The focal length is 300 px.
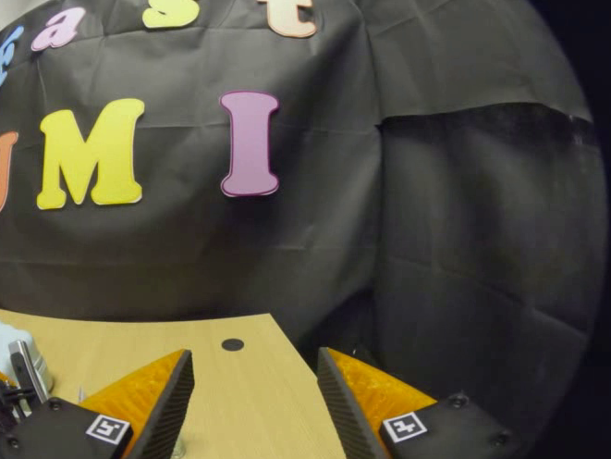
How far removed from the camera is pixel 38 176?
0.59 metres

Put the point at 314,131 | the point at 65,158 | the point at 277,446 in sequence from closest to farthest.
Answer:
1. the point at 277,446
2. the point at 65,158
3. the point at 314,131

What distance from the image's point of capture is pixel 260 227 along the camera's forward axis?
0.81 meters

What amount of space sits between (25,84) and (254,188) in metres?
0.81

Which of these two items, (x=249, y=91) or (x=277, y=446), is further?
(x=249, y=91)

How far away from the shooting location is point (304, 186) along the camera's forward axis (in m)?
0.84

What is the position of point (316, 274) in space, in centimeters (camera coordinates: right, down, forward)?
(3.5, 14.6, 88.2)

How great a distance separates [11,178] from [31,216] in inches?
5.72

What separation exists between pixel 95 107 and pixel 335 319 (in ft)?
3.29

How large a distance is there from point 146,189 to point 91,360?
504 mm

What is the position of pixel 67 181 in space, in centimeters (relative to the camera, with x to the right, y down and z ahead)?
(-60.7, -16.1, 60.5)

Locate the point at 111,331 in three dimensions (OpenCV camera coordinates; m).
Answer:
(-0.503, 0.302, 0.639)

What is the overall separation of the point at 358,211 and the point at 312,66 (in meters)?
0.52

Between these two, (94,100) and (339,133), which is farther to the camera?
(339,133)

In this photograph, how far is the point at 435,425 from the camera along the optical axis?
68mm

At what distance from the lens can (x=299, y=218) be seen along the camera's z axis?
84.7 centimetres

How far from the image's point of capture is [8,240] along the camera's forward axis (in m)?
0.53

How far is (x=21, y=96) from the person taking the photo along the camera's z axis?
49.6cm

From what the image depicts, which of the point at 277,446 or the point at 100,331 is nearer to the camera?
the point at 277,446

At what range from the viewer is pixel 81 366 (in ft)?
1.54

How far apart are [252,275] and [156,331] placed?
0.32m

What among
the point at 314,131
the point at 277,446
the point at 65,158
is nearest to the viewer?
the point at 277,446

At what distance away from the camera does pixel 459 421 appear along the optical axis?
6.8 centimetres
